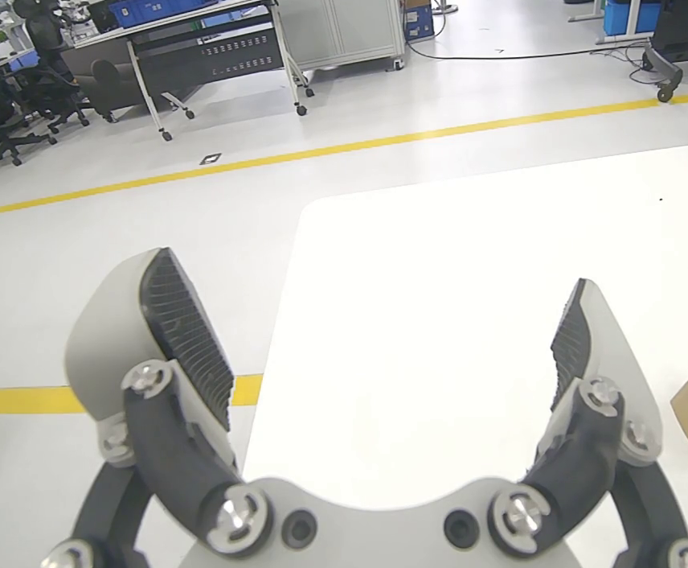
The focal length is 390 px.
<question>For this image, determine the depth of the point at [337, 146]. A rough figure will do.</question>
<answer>roughly 219 centimeters</answer>
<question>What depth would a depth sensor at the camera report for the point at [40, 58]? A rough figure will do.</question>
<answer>roughly 353 centimeters</answer>
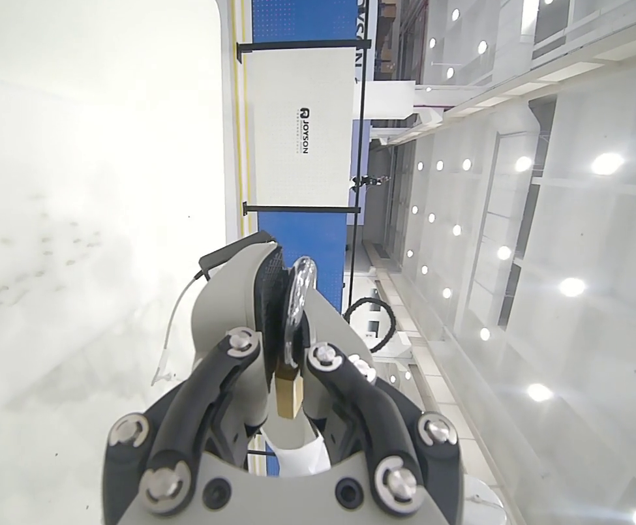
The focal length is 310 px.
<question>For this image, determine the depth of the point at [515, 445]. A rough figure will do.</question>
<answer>roughly 435 centimeters</answer>
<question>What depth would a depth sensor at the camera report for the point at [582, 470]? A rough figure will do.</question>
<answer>roughly 343 centimeters</answer>
